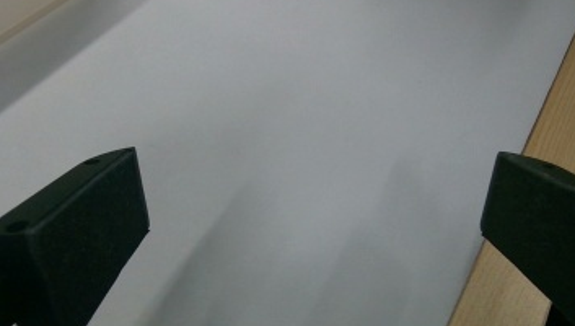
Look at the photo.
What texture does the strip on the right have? It has a light brown wood grain.
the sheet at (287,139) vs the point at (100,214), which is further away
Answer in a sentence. The sheet at (287,139) is farther.
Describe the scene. Two dark gripper fingers reach in from the left and right edges over a plain, pale grey surface. Soft shadows fall across the surface, and a strip of light wood runs along the right side. Nothing is held between the fingers.
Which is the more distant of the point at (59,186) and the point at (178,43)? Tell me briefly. The point at (178,43).
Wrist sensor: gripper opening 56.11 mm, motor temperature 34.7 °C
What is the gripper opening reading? The gripper opening reads 56.11 mm.
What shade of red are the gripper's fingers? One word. Black
